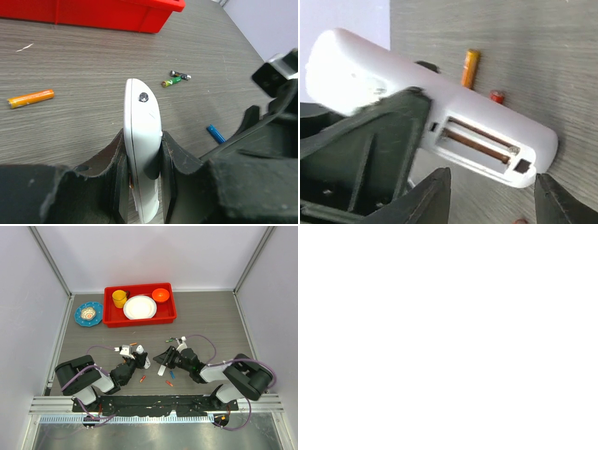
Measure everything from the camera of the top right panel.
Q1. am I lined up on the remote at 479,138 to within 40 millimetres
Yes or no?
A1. Yes.

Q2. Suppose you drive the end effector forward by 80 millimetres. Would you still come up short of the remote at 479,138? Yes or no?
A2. No.

